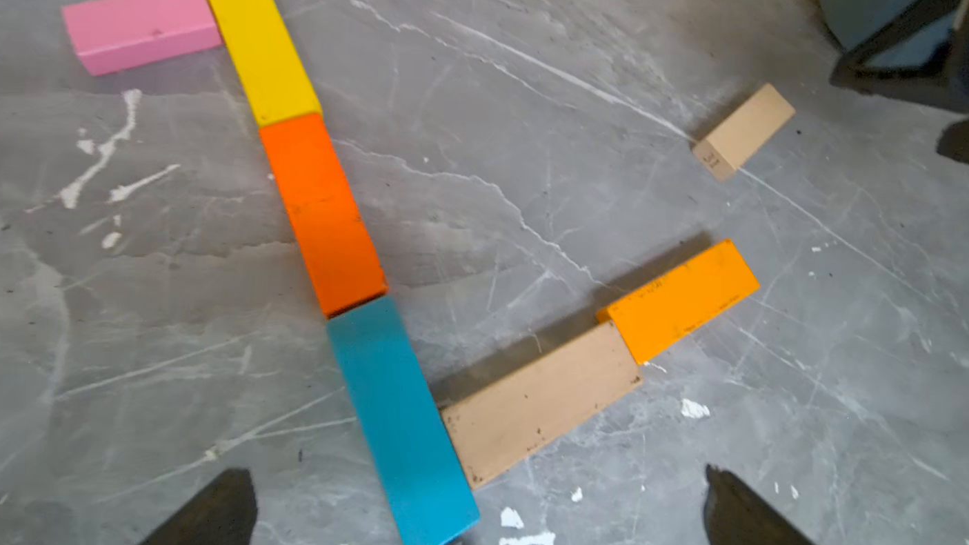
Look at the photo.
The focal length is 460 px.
Prompt: the blue bar @ (427, 487), width
Report lengths in cm. Digits only.
Response: 2.9

Prompt: Not the pixel distance, the real one: how far is the blue bar @ (427, 487) from the pink bar @ (141, 27) (cm)? Digits only.
Response: 23.2

Prompt: Depth of the blue bar @ (427, 487) from the viewer (cm)? Digits only.
Response: 17.6

